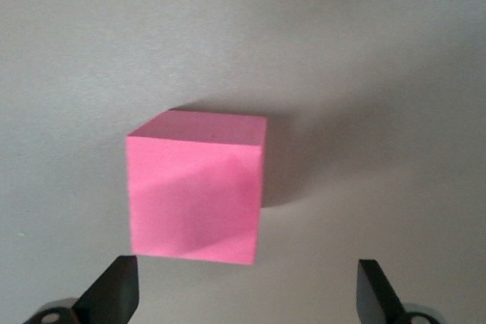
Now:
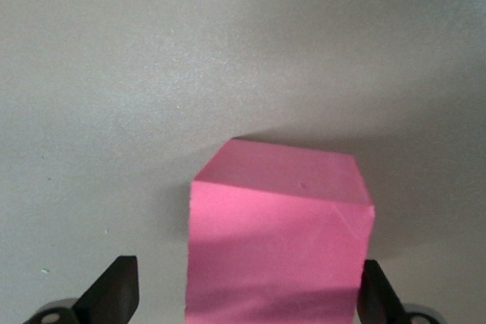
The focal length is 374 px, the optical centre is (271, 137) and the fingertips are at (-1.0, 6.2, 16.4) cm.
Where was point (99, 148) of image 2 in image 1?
[59, 125]
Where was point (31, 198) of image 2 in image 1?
[5, 172]
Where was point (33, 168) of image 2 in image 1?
[4, 146]
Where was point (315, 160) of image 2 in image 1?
[230, 120]
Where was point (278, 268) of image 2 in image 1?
[195, 197]
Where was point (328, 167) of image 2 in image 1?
[239, 124]
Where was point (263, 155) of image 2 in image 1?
[189, 119]
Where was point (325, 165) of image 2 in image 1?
[237, 123]
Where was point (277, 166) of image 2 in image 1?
[198, 126]
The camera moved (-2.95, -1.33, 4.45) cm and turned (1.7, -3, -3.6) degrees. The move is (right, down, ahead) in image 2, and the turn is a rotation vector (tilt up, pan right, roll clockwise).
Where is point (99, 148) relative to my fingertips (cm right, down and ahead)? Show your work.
Same point in image 1: (59, 125)
Lens distortion: small
Corrected for the turn = (59, 125) rotated by (-1.7, 3, 3.6) degrees = (85, 124)
Shift in y = 124 - 148 = -24 px
Pixels from centre = 124 - 137 = -13 px
Depth = (focal length * move down - pixels from centre * move ahead) / shift = (374 * (-1.33) - (-13) * 4.45) / (-24) = (-497.42 - (-57.85)) / (-24) = -439.57 / (-24) = 18.3 cm
Right of the camera = (x - centre x) * depth / focal length = (99 - 271) * 18.3 / 374 = -8.4 cm
Down from the camera = (y - centre y) * depth / focal length = (148 - 137) * 18.3 / 374 = 0.5 cm
From the fingertips = (right, down, depth) - fingertips = (-8.4, 0.5, 18.3) - (-1.0, 6.2, 16.4) = (-7.4, -5.7, 1.9) cm
If I closed now, would that point be between the fingertips? no
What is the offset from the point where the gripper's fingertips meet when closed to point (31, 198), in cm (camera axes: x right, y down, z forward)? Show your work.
Same point in image 1: (5, 172)
Lens distortion: small
Corrected for the turn = (5, 172) rotated by (-1.7, 3, 3.6) degrees = (31, 166)
Shift in y = 166 - 198 = -32 px
Pixels from centre = 166 - 137 = 29 px
Depth = (focal length * move down - pixels from centre * move ahead) / shift = (374 * (-1.33) - 29 * 4.45) / (-32) = (-497.42 - 129.05) / (-32) = -626.47 / (-32) = 19.6 cm
Right of the camera = (x - centre x) * depth / focal length = (31 - 271) * 19.6 / 374 = -12.6 cm
Down from the camera = (y - centre y) * depth / focal length = (198 - 137) * 19.6 / 374 = 3.2 cm
From the fingertips = (right, down, depth) - fingertips = (-12.6, 3.2, 19.6) - (-1.0, 6.2, 16.4) = (-11.6, -3.0, 3.2) cm
If I closed now, would that point be between the fingertips? no
